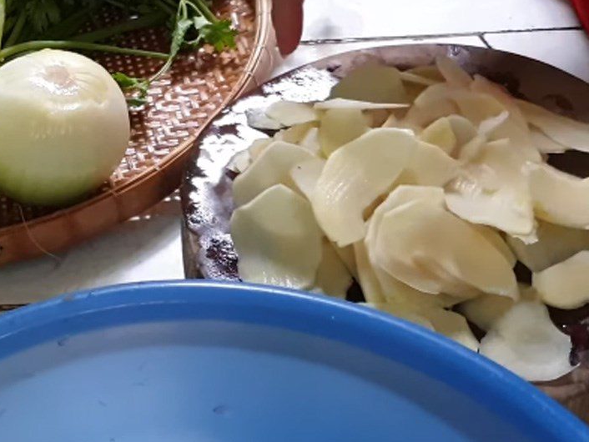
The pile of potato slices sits 751 mm from the camera.
